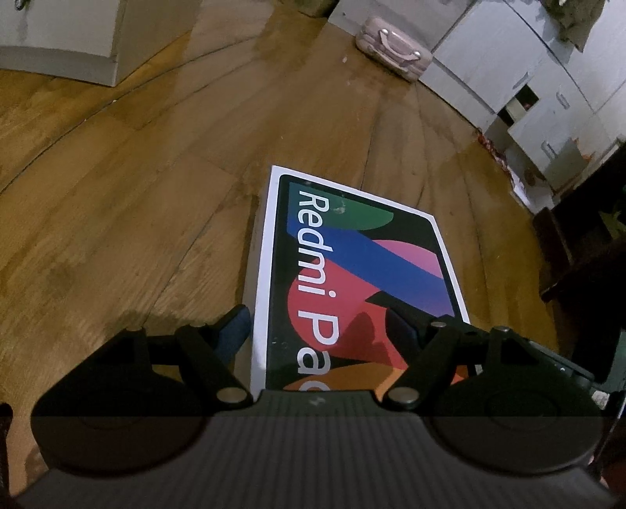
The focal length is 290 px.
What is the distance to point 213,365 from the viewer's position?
0.244 ft

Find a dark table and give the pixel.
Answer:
[586, 251]

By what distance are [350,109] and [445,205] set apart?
0.837 ft

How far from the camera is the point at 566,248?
0.680 m

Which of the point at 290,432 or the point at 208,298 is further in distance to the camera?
the point at 208,298

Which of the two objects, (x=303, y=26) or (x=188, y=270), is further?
(x=303, y=26)

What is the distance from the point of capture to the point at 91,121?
0.225 meters

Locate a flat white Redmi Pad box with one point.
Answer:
[351,274]

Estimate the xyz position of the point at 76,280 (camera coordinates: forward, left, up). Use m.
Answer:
(0.159, 0.179, -0.024)

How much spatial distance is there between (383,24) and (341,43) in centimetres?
16.5

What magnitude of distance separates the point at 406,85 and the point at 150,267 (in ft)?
3.301

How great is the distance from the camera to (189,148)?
0.275m

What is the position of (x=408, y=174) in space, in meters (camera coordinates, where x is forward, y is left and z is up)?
(0.478, -0.156, 0.127)

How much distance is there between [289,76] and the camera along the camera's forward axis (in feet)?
1.564

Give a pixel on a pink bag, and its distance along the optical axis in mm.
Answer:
(393, 49), 786 mm

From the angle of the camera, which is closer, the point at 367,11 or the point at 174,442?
the point at 174,442

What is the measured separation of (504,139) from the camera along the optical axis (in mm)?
1102

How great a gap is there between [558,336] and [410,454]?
0.786 metres

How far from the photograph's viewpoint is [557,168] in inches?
34.68

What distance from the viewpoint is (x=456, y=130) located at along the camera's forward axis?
34.55 inches
